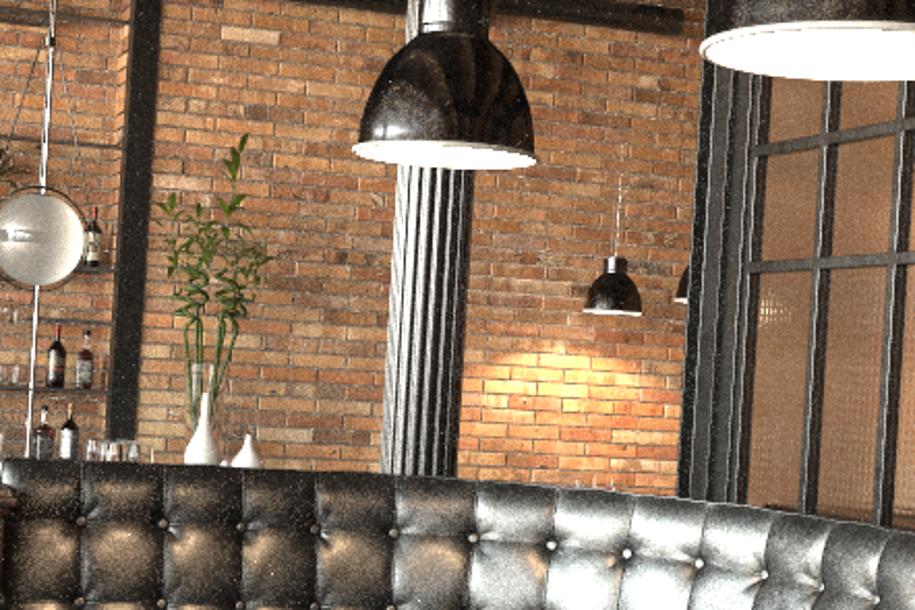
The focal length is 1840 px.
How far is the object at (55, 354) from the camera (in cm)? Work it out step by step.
Edges: (58, 327), (54, 389)
Real size ~ 29.0 cm
Size in the image = sqrt((58 - 54)**2 + (389 - 327)**2) = 62 px
Depth = focal length * real size / size in the image = 1840 * 29.0 / 62 = 860.6 cm
